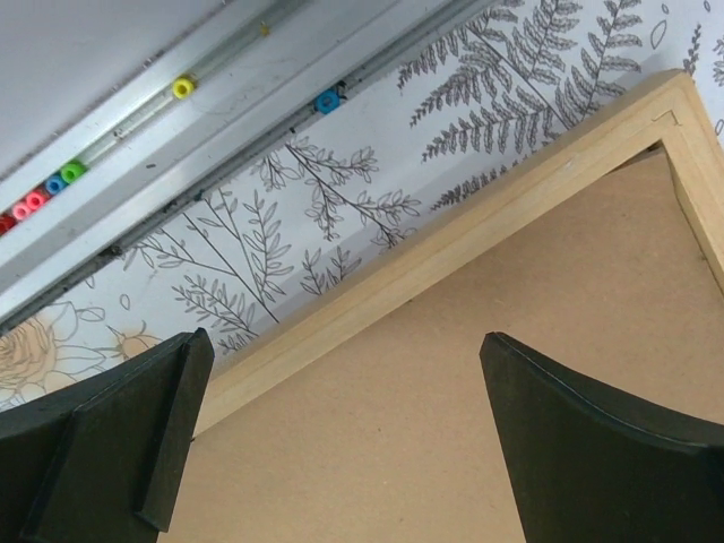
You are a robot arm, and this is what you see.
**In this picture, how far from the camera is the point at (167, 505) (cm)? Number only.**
11.6

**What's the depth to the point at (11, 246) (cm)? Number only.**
18.9

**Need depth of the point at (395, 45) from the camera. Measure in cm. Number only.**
16.9

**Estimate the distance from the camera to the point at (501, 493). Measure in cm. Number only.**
21.5

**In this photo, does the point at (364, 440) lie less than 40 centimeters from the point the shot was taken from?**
yep

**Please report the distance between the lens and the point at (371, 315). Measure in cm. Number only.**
18.2

